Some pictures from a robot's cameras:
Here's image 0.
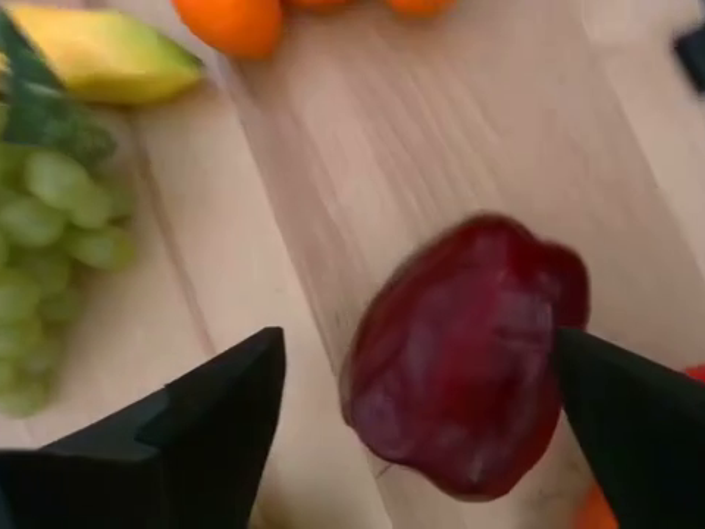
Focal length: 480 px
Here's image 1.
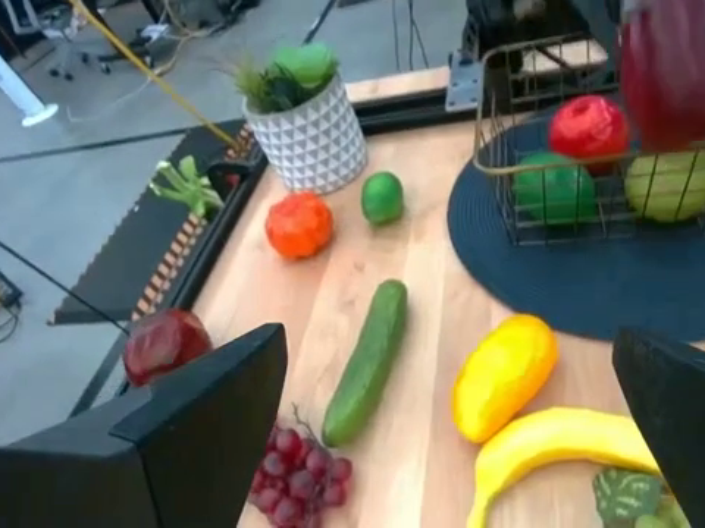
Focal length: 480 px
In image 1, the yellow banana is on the right.
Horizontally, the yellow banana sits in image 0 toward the left.
